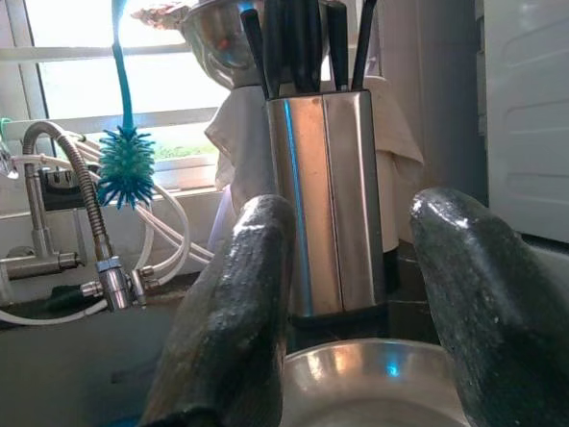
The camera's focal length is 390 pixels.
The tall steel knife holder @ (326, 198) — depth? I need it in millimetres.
Close to 377mm.
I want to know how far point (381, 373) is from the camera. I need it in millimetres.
Somewhere near 247mm.
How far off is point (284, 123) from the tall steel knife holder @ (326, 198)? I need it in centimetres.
approx 8.4cm
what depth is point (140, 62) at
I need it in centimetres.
The depth is 57.1cm.
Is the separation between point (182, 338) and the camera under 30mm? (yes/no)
no
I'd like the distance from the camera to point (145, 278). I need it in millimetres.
Roughly 406mm from the viewpoint.
